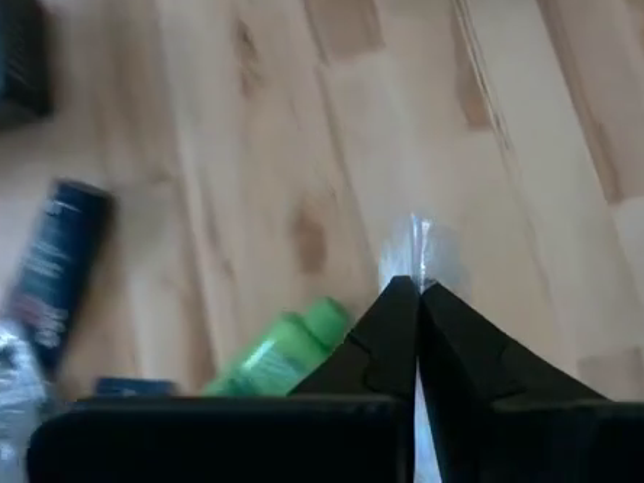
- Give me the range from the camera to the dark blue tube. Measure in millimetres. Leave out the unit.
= 253
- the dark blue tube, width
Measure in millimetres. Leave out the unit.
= 37
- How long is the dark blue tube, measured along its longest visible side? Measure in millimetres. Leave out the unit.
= 92
